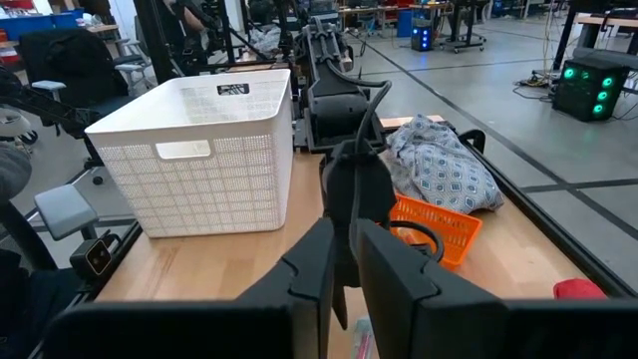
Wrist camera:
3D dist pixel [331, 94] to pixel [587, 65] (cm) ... 358
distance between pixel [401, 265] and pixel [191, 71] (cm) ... 210
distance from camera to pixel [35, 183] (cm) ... 254
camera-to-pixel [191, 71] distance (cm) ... 192
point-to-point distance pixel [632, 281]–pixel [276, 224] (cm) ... 176
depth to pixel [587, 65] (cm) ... 284
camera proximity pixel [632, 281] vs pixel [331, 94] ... pixel [331, 94]
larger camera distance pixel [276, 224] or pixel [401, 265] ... pixel [276, 224]
